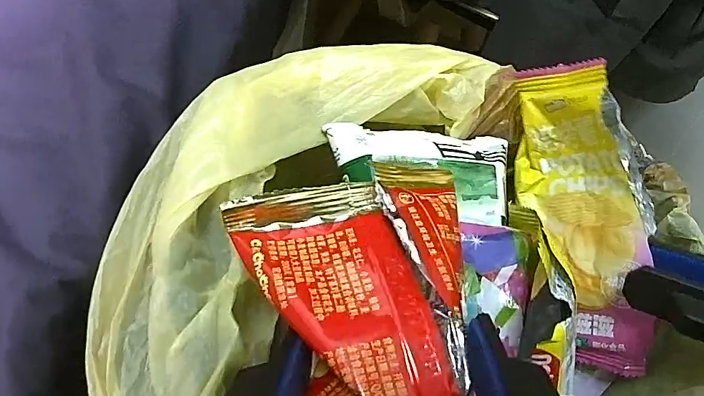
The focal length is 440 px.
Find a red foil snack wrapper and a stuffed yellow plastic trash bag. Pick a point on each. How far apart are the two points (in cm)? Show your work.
Red foil snack wrapper: at (321, 253), depth ≈ 10.8 cm
Stuffed yellow plastic trash bag: at (177, 318), depth ≈ 10.5 cm
Gap across the image ≈ 4.3 cm
Depth gap = 10.8 − 10.5 = 0.3 cm
Straight-line distance = √(gap across the image² + depth gap²) = √(4.3² + 0.3²) = 4.3 cm
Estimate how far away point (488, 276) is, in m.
0.142
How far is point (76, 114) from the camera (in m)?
0.202
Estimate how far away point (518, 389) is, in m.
0.083
